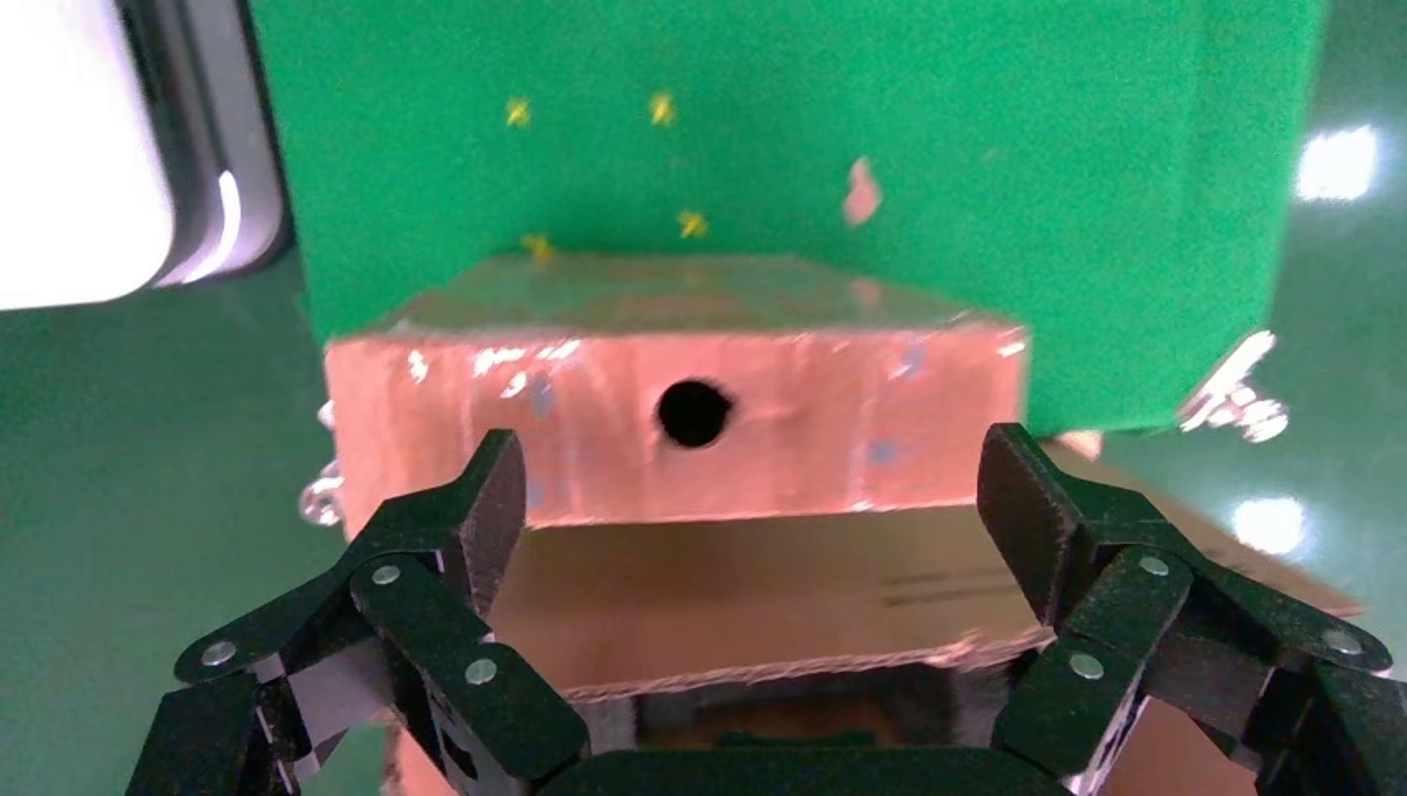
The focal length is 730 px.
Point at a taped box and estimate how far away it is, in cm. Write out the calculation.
Location: (818, 357)
Edge pixels: (329, 392), (1024, 386)
Apparent span = sqrt((1024 - 329)^2 + (392 - 386)^2) = 695 px
Actual span: about 19.9 cm
Distance from the camera = focal length * actual span / apparent span = 730 * 19.9 / 695 = 20.9 cm
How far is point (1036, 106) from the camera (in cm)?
38.5
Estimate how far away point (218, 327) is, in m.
0.404
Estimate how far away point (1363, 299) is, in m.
0.426
